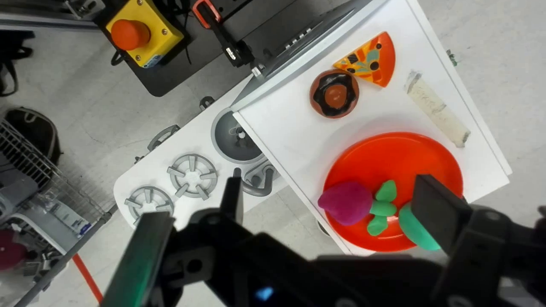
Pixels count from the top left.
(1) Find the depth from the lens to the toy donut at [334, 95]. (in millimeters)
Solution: The estimated depth of the toy donut at [334, 95] from the camera is 375 millimeters.
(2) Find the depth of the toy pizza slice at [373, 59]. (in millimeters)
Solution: The estimated depth of the toy pizza slice at [373, 59] from the camera is 365 millimeters.
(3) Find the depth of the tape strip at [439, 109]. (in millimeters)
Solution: The estimated depth of the tape strip at [439, 109] from the camera is 396 millimeters.
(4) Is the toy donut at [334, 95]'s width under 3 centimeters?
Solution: no
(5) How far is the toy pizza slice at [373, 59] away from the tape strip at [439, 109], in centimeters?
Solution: The estimated distance from the tape strip at [439, 109] to the toy pizza slice at [373, 59] is 11.3 centimeters.
